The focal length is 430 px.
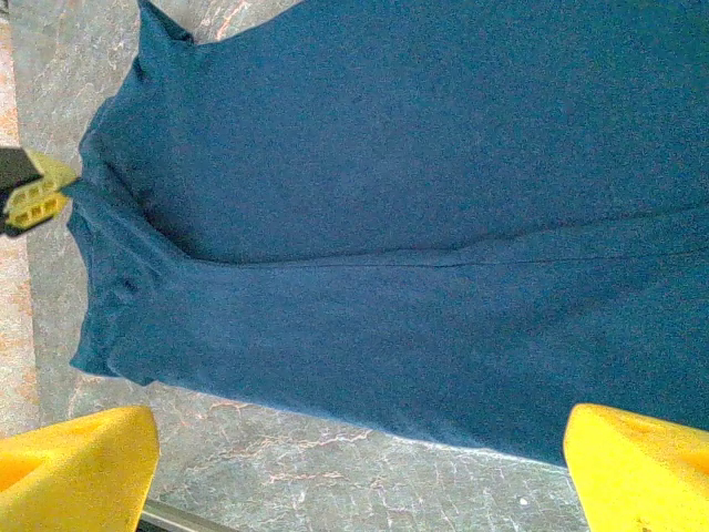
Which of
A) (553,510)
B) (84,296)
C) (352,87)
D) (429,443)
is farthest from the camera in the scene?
(84,296)

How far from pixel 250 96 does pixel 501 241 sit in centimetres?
23.3

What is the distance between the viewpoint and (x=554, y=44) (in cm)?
22.2

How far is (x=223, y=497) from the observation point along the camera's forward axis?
38.4 centimetres

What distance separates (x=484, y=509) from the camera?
9.88 inches

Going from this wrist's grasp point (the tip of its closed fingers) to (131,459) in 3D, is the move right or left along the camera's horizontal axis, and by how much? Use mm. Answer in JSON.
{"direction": "left", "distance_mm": 45}

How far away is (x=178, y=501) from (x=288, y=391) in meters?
0.206

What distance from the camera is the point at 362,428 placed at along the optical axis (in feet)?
0.977

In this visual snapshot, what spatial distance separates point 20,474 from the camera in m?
0.071

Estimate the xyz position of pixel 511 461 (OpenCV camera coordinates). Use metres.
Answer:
(0.086, 0.112, 0.242)

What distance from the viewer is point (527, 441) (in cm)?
23.1

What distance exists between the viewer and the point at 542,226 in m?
0.228

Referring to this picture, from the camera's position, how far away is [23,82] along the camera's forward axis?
608 mm

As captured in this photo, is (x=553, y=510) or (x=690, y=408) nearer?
(x=690, y=408)

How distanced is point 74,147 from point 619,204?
583 mm

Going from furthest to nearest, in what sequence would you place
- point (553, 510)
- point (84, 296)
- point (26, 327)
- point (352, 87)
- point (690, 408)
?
point (26, 327) → point (84, 296) → point (352, 87) → point (553, 510) → point (690, 408)

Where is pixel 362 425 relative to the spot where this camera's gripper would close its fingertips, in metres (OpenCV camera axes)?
(0.002, 0.075, 0.201)

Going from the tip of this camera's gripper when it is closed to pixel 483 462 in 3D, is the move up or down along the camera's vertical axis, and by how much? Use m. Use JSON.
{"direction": "down", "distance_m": 0.082}

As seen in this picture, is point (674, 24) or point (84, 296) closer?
point (674, 24)

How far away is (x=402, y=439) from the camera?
11.06 inches

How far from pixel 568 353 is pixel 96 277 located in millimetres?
471

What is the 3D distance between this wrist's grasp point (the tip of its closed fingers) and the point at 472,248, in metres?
0.172

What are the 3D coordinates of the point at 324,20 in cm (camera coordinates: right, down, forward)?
(-2.5, -17.2, 30.5)

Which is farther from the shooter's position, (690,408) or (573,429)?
(690,408)

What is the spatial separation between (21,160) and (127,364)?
0.696 feet

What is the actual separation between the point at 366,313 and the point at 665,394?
167mm

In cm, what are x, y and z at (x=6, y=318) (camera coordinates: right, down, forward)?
(-54.4, 8.7, 66.1)
